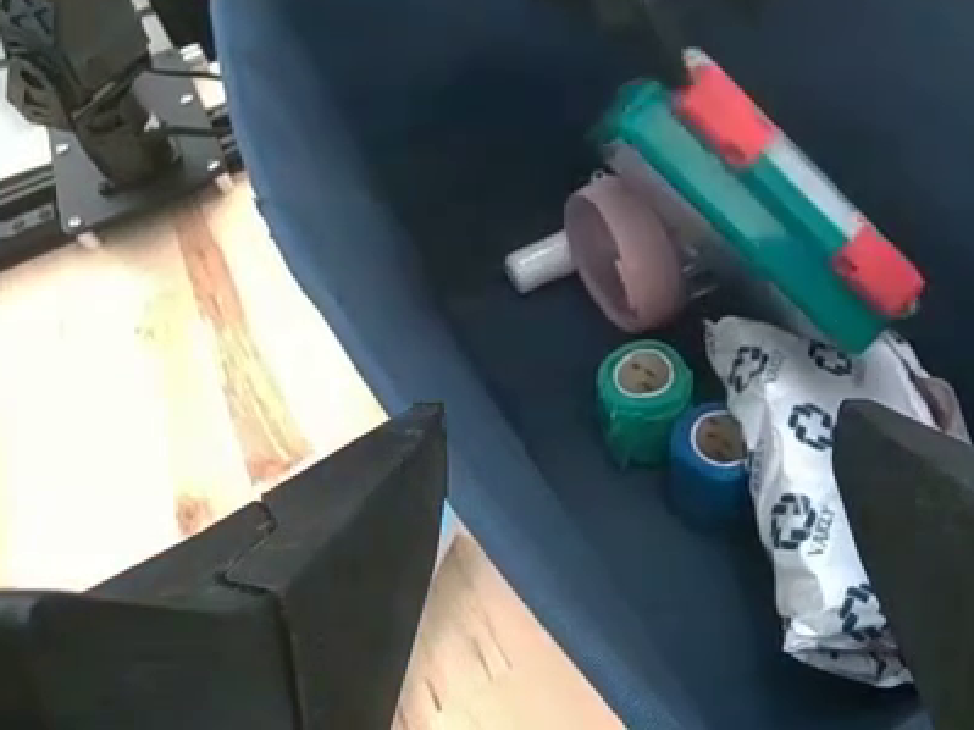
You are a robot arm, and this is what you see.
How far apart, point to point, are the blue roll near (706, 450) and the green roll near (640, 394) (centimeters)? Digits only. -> 4.4
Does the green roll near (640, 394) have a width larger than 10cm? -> No
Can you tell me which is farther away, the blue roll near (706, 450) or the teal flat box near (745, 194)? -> blue roll
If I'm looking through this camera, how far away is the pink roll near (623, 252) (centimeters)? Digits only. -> 40.9
